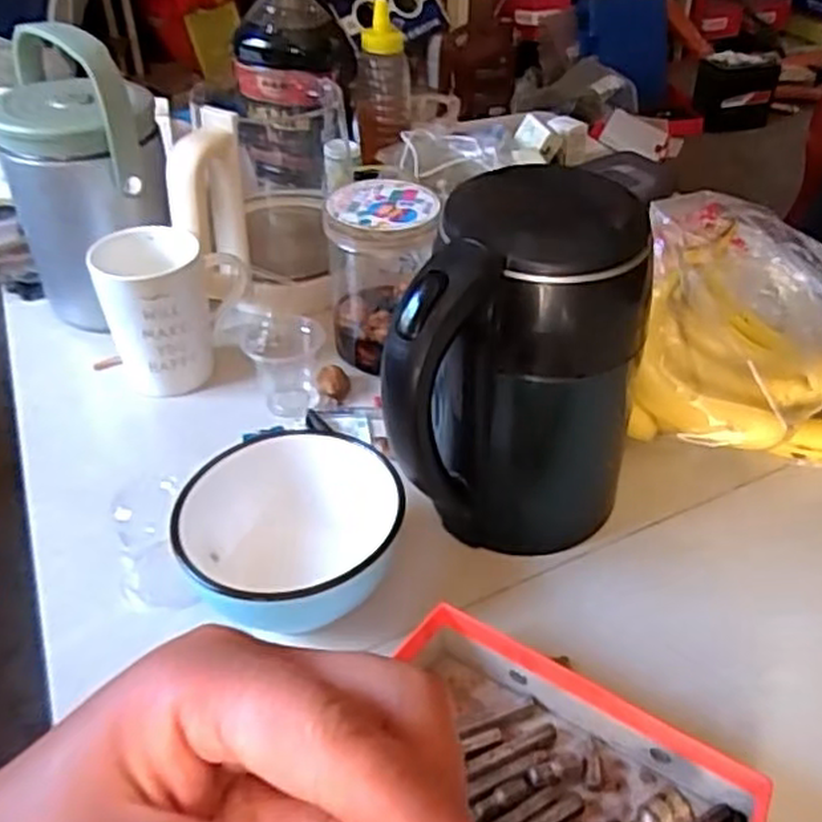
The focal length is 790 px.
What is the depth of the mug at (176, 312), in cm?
66.8
